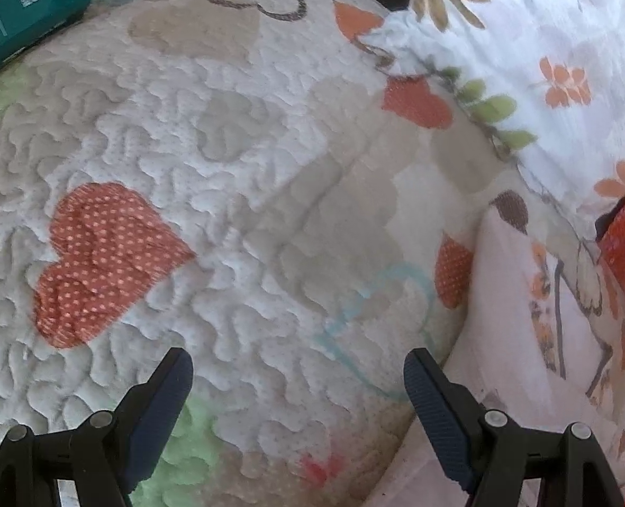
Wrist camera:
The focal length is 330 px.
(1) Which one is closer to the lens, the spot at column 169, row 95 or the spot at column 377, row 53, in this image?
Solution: The spot at column 169, row 95.
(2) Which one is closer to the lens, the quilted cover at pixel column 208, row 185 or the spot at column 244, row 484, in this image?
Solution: The spot at column 244, row 484.
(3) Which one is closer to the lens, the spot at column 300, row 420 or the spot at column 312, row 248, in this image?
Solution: The spot at column 300, row 420.
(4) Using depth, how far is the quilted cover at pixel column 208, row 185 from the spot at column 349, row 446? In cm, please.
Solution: 17.3 centimetres.
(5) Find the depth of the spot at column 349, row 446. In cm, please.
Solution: 16.2 centimetres.
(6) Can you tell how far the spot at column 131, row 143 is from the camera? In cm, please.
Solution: 16.9 centimetres.
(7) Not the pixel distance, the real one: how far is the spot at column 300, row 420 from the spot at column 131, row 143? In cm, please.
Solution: 18.9 centimetres.
